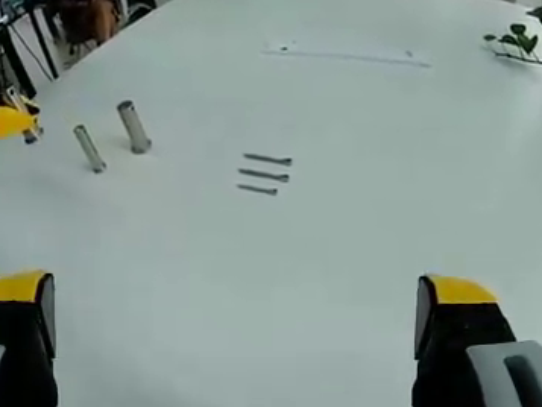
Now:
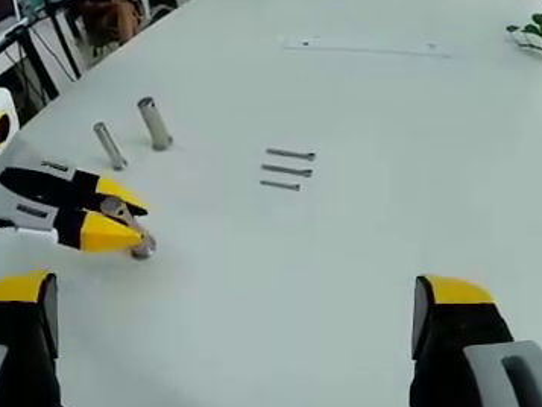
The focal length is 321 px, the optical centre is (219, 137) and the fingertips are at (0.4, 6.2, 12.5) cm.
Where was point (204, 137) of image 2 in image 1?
[182, 140]
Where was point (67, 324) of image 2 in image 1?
[56, 326]
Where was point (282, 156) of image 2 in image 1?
[259, 160]
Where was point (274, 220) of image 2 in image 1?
[252, 224]
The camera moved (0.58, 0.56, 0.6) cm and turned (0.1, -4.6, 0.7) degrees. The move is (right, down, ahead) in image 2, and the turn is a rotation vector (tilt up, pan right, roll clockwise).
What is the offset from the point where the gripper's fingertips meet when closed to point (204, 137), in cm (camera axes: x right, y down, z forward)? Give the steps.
Same point in image 1: (182, 140)
Lens distortion: small
Corrected for the turn = (182, 140) rotated by (-0.1, 4.6, -0.7) degrees = (208, 141)
Shift in x = 208 - 204 = 4 px, too small to triangulate
Estimated depth ≈ 38.2 cm
Right of the camera = (x - centre x) * depth / focal length = (204 - 219) * 38.2 / 321 = -1.8 cm
Down from the camera = (y - centre y) * depth / focal length = (137 - 137) * 38.2 / 321 = 0.0 cm
From the fingertips = (right, down, depth) - fingertips = (-1.8, 0.0, 38.2) - (0.4, 6.2, 12.5) = (-2.2, -6.2, 25.7) cm
Between the fingers? no
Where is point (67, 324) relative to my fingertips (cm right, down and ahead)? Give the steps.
Same point in image 1: (56, 326)
Lens distortion: too large to triangulate
Estimated depth ≈ 21.8 cm
Right of the camera ≈ -13.0 cm
Down from the camera ≈ 16.0 cm
From the fingertips = (right, down, depth) - fingertips = (-13.0, 16.0, 21.8) - (0.4, 6.2, 12.5) = (-13.4, 9.8, 9.3) cm
Between the fingers? no
